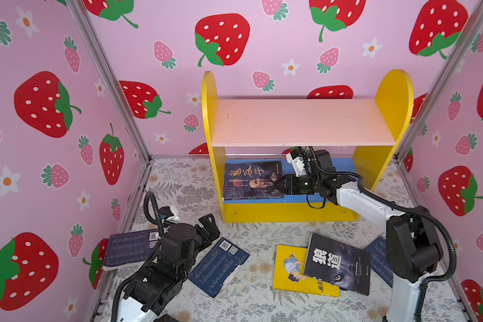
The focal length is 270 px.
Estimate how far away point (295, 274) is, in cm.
87.4
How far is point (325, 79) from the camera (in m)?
0.991
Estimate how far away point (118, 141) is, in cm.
105.7
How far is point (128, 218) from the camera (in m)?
1.087
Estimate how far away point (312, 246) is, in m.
0.901
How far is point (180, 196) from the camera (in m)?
1.098
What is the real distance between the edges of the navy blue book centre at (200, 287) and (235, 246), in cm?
17.6
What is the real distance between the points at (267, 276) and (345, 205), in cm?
38.1
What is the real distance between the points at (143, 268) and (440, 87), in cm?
113.2
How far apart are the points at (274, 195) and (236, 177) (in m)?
0.152
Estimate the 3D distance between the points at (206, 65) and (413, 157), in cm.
96.3
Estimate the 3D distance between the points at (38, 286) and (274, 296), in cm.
64.6
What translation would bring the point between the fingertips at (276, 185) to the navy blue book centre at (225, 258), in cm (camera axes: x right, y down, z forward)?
-17.7, 25.2, -0.9
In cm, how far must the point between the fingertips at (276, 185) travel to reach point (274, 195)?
4.3
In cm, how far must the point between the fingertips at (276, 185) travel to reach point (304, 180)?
13.4
